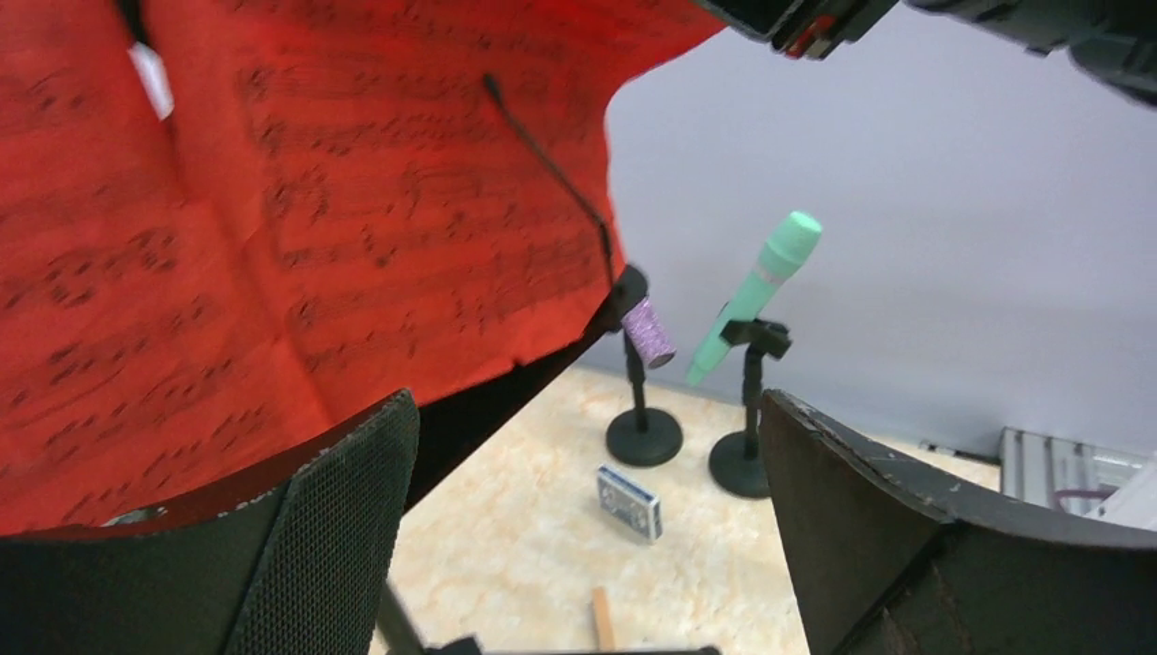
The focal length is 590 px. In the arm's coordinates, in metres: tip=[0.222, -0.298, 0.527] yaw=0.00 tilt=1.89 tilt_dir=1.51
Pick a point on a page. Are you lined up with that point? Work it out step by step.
Page: at (158, 395)
Spot straight below the gripper: below the picture
Error right in the picture ~ -0.123 m
Error up in the picture ~ 0.015 m
Picture right, in the arm's axes = (cos(yaw), sin(yaw)) = (cos(0.00), sin(0.00)) = (1.000, 0.000)
Picture up, in the arm's axes = (-sin(yaw), cos(yaw)) = (0.000, 1.000)
Move = error right * picture right + error up * picture up = -0.123 * (1.000, 0.000) + 0.015 * (0.000, 1.000) = (-0.123, 0.015) m
New position = tip + move = (0.222, -0.298) + (-0.123, 0.015) = (0.099, -0.283) m
Length of the move = sqrt((-0.123)**2 + 0.015**2) = 0.124 m
Lined up (within 0.02 m)? 0.124 >= 0.02, so no
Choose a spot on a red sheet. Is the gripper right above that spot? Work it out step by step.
Red sheet: at (303, 258)
Spot straight below the gripper: below the picture
Error right in the picture ~ -0.090 m
Error up in the picture ~ 0.059 m
Picture right, in the arm's axes = (cos(yaw), sin(yaw)) = (cos(0.00), sin(0.00)) = (1.000, 0.000)
Picture up, in the arm's axes = (-sin(yaw), cos(yaw)) = (0.000, 1.000)
Move = error right * picture right + error up * picture up = -0.090 * (1.000, 0.000) + 0.059 * (0.000, 1.000) = (-0.090, 0.059) m
New position = tip + move = (0.222, -0.298) + (-0.090, 0.059) = (0.132, -0.239) m
Length of the move = sqrt((-0.090)**2 + 0.059**2) = 0.108 m
Lined up (within 0.02 m)? 0.108 >= 0.02, so no
